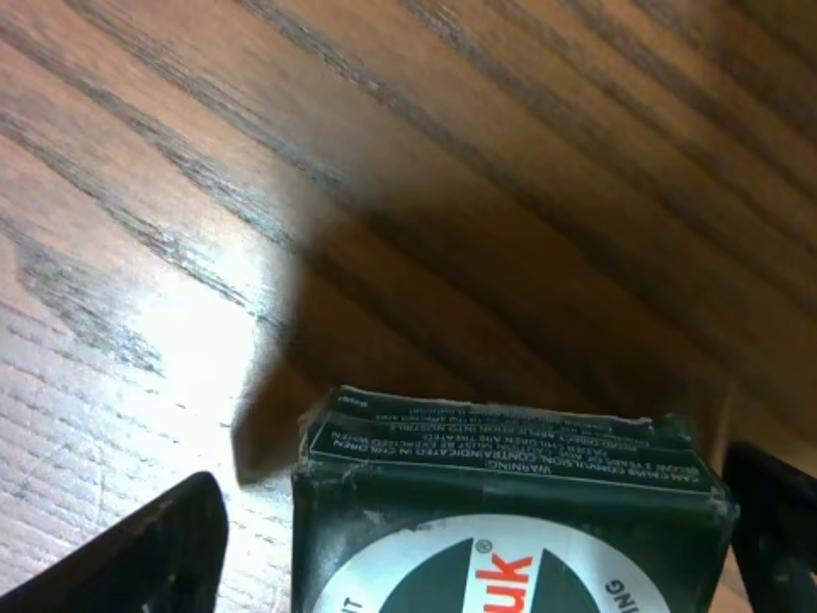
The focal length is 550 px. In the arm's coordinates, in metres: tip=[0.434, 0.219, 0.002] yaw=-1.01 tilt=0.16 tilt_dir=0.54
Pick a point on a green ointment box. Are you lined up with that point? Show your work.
Green ointment box: pixel (480, 508)
Spot straight below the gripper: (453, 507)
Error right in the image ≈ 0.004 m
Error up in the image ≈ 0.014 m
Image right, in the arm's axes = (cos(yaw), sin(yaw)) = (cos(-1.01), sin(-1.01)) = (0.532, -0.847)
Image up, in the arm's axes = (-sin(yaw), cos(yaw)) = (0.847, 0.532)
Move = error right · image right + error up · image up = 0.004 · (0.532, -0.847) + 0.014 · (0.847, 0.532) = (0.014, 0.004) m
Goal = tip + move = (0.434, 0.219) + (0.014, 0.004) = (0.448, 0.223) m
Length of the move = √(0.014² + 0.004²) = 0.015 m
Lined up (within 0.02 m)? 0.015 < 0.02, so yes
